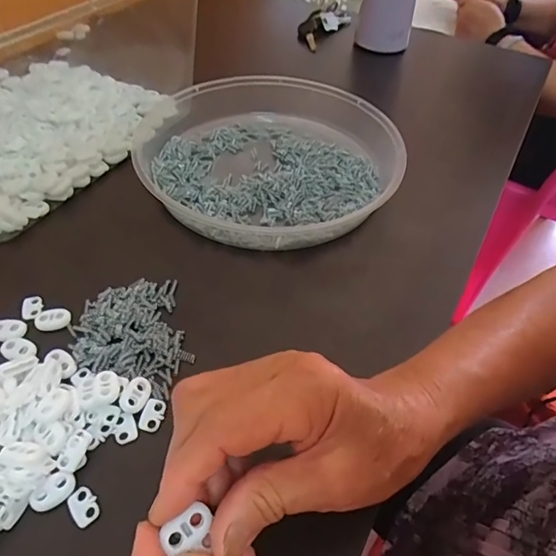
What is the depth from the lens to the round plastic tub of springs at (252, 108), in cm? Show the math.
Edges: (132, 163), (406, 163)
True size parallel to the image plane: about 25.4 cm
Apparent size = 406 - 132 = 274 px
Focal length: about 460 px
Depth = focal length * true size / apparent size = 460 * 25.4 / 274 = 42.6 cm
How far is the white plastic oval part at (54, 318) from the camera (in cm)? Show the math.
Edges: (34, 323), (71, 316)
True size parallel to the image plane: about 2.6 cm
Apparent size = sqrt((71 - 34)^2 + (323 - 316)^2) = 38 px
Depth = focal length * true size / apparent size = 460 * 2.6 / 38 = 31.5 cm
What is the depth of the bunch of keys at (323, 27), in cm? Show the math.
Edges: (300, 41), (341, 9)
True size parallel to the image plane: about 7.5 cm
Apparent size = sqrt((341 - 300)^2 + (41 - 9)^2) = 52 px
Depth = focal length * true size / apparent size = 460 * 7.5 / 52 = 66.3 cm
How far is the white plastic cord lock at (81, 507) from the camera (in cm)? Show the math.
Edges: (73, 493), (95, 520)
True size parallel to the image plane: about 1.8 cm
Apparent size = sqrt((95 - 73)^2 + (520 - 493)^2) = 35 px
Depth = focal length * true size / apparent size = 460 * 1.8 / 35 = 23.7 cm
